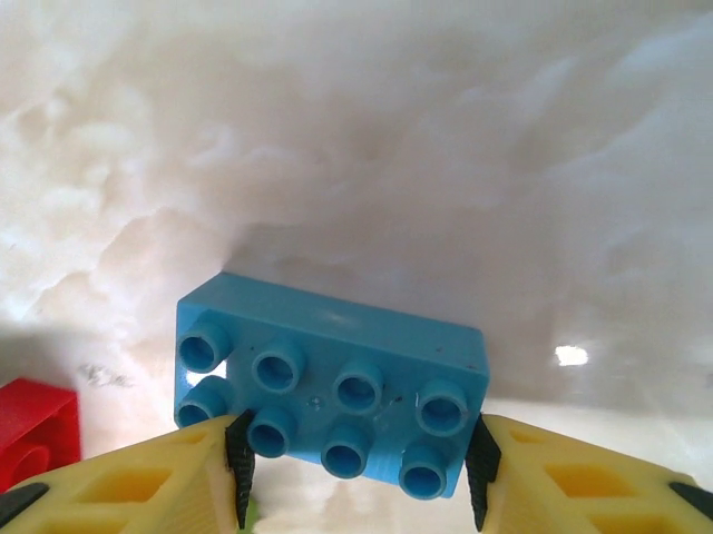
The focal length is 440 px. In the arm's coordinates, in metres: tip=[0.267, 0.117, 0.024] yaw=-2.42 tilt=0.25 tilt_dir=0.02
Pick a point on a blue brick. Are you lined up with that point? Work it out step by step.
Blue brick: pixel (358, 389)
Where the gripper would land: (359, 437)
Offset right in the picture ≈ 0.001 m
Offset up in the picture ≈ 0.013 m
Picture right, in the arm's axes = (cos(yaw), sin(yaw)) = (cos(-2.42), sin(-2.42)) = (-0.751, -0.661)
Picture up, in the arm's axes = (-sin(yaw), cos(yaw)) = (0.661, -0.751)
Move = offset right × picture right + offset up × picture up = 0.001 × (-0.751, -0.661) + 0.013 × (0.661, -0.751) = (0.008, -0.010) m
Goal = tip + move = (0.267, 0.117) + (0.008, -0.010) = (0.275, 0.107) m
Distance to move = √(0.008² + (-0.010)²) = 0.013 m
Lined up (within 0.02 m)? 0.013 < 0.02, so yes
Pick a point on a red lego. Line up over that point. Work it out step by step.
Red lego: pixel (38, 412)
Where the gripper would land: (359, 437)
Offset right in the picture ≈ -0.088 m
Offset up in the picture ≈ -0.008 m (as if seen from straight overhead; perspective puts the point's pixel above the landing spot)
Picture right, in the arm's axes = (cos(yaw), sin(yaw)) = (cos(-2.42), sin(-2.42)) = (-0.751, -0.661)
Picture up, in the arm's axes = (-sin(yaw), cos(yaw)) = (0.661, -0.751)
Move = offset right × picture right + offset up × picture up = -0.088 × (-0.751, -0.661) + (-0.008) × (0.661, -0.751) = (0.061, 0.064) m
Goal = tip + move = (0.267, 0.117) + (0.061, 0.064) = (0.328, 0.181) m
Distance to move = √(0.061² + 0.064²) = 0.088 m
Lined up before the move (within 0.02 m)? 0.088 ≥ 0.02, so no
